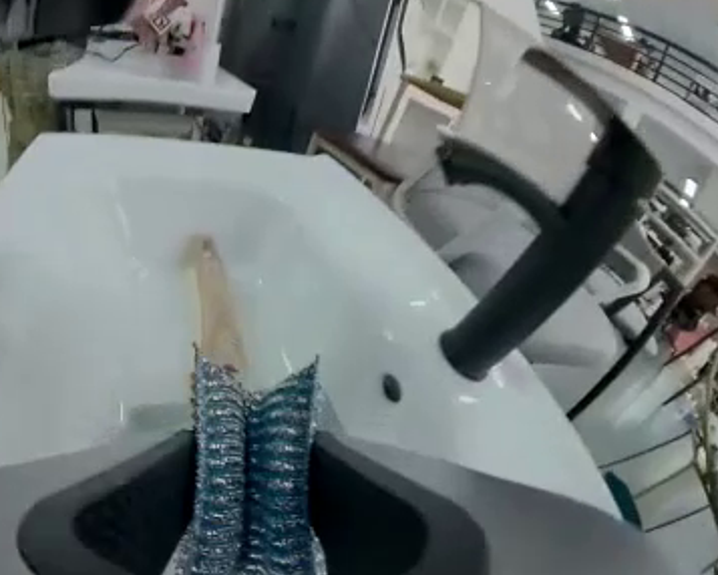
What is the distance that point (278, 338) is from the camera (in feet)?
0.995

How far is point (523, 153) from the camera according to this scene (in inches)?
26.68

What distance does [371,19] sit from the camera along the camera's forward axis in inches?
34.19

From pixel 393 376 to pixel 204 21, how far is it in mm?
1377

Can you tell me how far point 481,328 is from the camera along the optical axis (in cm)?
20.9

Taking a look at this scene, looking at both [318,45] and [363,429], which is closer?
[363,429]

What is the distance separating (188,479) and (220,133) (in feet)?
2.728

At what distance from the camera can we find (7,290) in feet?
0.397

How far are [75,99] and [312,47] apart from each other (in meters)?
0.739

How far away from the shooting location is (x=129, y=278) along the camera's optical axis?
246 mm

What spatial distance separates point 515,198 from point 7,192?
381 millimetres

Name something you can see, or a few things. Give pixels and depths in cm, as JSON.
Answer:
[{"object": "scrubber", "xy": [252, 471], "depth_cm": 8.8}, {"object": "wooden handle", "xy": [212, 306], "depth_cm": 24.2}, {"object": "sink", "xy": [421, 330], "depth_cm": 24.1}]

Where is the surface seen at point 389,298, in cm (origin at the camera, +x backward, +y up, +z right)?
(-25.7, -0.9, 2.5)

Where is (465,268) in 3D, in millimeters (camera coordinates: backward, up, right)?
(-541, 32, 184)

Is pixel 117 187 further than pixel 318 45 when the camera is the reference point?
No

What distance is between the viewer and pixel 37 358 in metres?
0.135

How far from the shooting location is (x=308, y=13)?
2.564 ft

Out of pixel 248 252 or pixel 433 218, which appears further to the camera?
pixel 433 218
